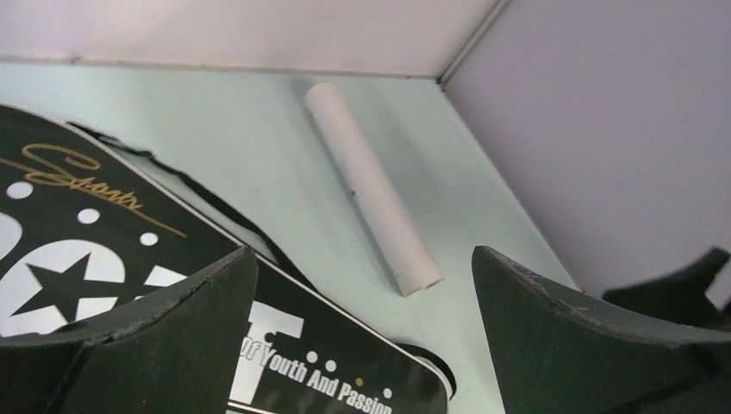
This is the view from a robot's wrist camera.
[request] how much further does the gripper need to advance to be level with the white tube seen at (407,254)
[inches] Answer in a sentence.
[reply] The forward distance from the fingertips along the gripper's axis to the white tube seen at (407,254) is 8.2 inches.
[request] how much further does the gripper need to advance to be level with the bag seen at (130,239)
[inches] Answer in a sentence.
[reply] The forward distance from the fingertips along the gripper's axis to the bag seen at (130,239) is 5.7 inches.
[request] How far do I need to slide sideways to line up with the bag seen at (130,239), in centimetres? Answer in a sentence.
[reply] The sideways correction needed to align the end effector with the bag seen at (130,239) is 25.1 centimetres to the left.
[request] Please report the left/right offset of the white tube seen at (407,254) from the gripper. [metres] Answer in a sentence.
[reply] The left/right displacement of the white tube seen at (407,254) relative to the tool tip is 0.060 metres to the right.
